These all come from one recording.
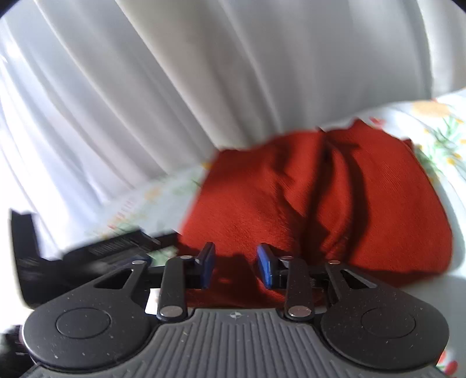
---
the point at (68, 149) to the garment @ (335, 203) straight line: 763mm.
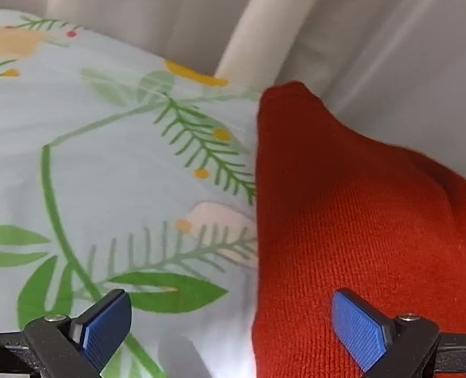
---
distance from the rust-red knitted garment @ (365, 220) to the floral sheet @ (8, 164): 202mm.
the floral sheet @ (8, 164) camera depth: 219mm.
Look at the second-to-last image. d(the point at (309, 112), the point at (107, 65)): 427mm.
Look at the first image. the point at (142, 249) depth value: 160mm.
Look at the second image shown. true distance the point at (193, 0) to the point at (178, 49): 53mm.
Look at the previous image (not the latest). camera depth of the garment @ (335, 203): 153mm.
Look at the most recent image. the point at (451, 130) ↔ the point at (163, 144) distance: 336mm.
